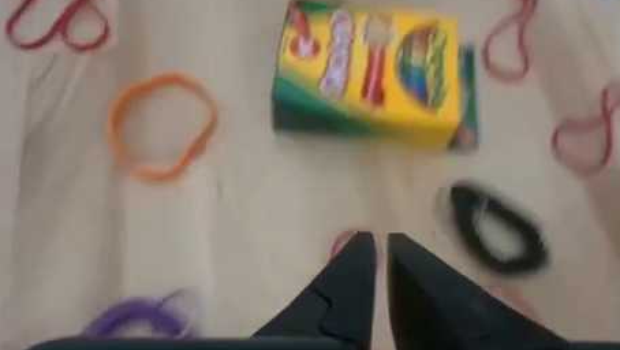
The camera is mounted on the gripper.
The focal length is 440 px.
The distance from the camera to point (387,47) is 23.7 cm.
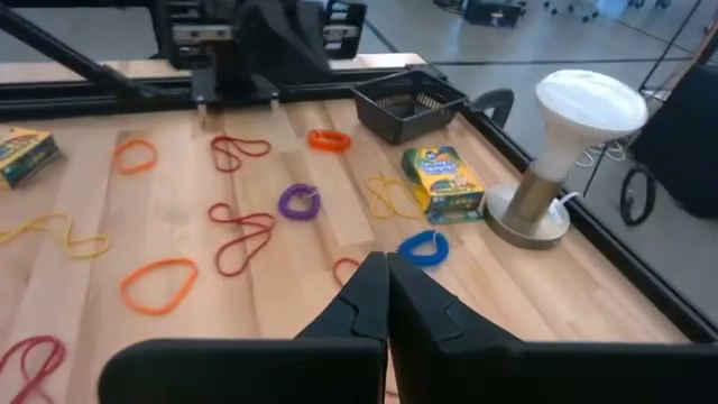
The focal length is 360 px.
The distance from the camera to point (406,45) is 321.6 cm.
